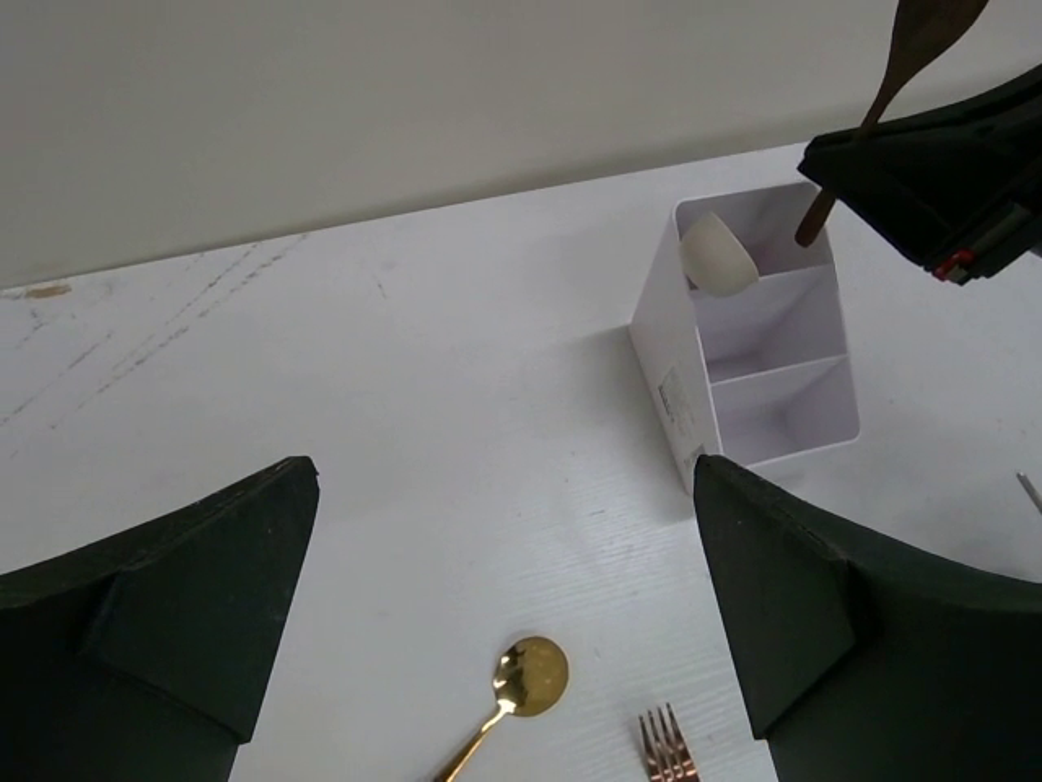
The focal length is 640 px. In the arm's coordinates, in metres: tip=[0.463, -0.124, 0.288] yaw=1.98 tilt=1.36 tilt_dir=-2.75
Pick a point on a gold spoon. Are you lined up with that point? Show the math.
Gold spoon: pixel (529, 680)
Where the gripper would land if lowered straight down: (486, 626)
Error right in the image ≈ 0.026 m
Error up in the image ≈ -0.031 m
Image right, in the arm's axes = (cos(yaw), sin(yaw)) = (cos(1.98), sin(1.98)) = (-0.398, 0.917)
Image up, in the arm's axes = (-sin(yaw), cos(yaw)) = (-0.917, -0.398)
Move = error right × image right + error up × image up = 0.026 × (-0.398, 0.917) + (-0.031) × (-0.917, -0.398) = (0.018, 0.036) m
New position = tip + move = (0.463, -0.124) + (0.018, 0.036) = (0.481, -0.088) m
Distance to move = √(0.018² + 0.036²) = 0.040 m
Lined up (within 0.02 m)? 0.040 ≥ 0.02, so no
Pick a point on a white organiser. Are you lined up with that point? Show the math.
White organiser: pixel (739, 349)
Where the gripper would land if lowered straight down: (486, 626)
Error right in the image ≈ 0.178 m
Error up in the image ≈ 0.185 m
Image right, in the arm's axes = (cos(yaw), sin(yaw)) = (cos(1.98), sin(1.98)) = (-0.398, 0.917)
Image up, in the arm's axes = (-sin(yaw), cos(yaw)) = (-0.917, -0.398)
Move = error right × image right + error up × image up = 0.178 × (-0.398, 0.917) + 0.185 × (-0.917, -0.398) = (-0.240, 0.090) m
New position = tip + move = (0.463, -0.124) + (-0.240, 0.090) = (0.223, -0.034) m
Distance to move = √((-0.240)² + 0.090²) = 0.256 m
Lined up (within 0.02 m)? 0.256 ≥ 0.02, so no
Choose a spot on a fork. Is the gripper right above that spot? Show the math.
Fork: pixel (668, 756)
Where the gripper would land if lowered straight down: (486, 626)
Error right in the image ≈ 0.107 m
Error up in the image ≈ -0.073 m
Image right, in the arm's axes = (cos(yaw), sin(yaw)) = (cos(1.98), sin(1.98)) = (-0.398, 0.917)
Image up, in the arm's axes = (-sin(yaw), cos(yaw)) = (-0.917, -0.398)
Move = error right × image right + error up × image up = 0.107 × (-0.398, 0.917) + (-0.073) × (-0.917, -0.398) = (0.024, 0.127) m
New position = tip + move = (0.463, -0.124) + (0.024, 0.127) = (0.487, 0.003) m
Distance to move = √(0.024² + 0.127²) = 0.129 m
Lined up (within 0.02 m)? 0.129 ≥ 0.02, so no
